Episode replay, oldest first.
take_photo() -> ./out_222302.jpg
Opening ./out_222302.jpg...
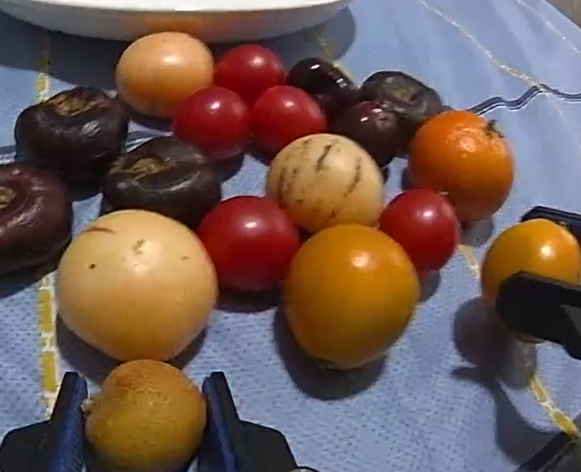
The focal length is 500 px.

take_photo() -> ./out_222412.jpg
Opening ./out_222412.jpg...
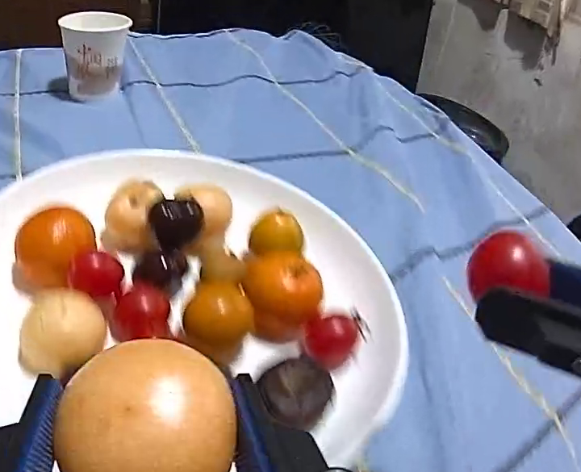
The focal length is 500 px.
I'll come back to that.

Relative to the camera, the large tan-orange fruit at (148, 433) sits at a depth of eighty-nine millimetres.
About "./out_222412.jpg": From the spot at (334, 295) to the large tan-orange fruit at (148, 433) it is two hundred twenty-eight millimetres.
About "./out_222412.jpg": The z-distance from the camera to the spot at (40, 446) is eighty-six millimetres.
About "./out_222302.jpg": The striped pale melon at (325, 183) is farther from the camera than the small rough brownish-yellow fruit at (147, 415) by fifty-one millimetres.
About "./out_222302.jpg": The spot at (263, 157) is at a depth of one hundred ninety-six millimetres.
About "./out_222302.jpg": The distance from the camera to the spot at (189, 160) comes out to one hundred fifty-eight millimetres.
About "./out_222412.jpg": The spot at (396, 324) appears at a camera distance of two hundred seventy-four millimetres.
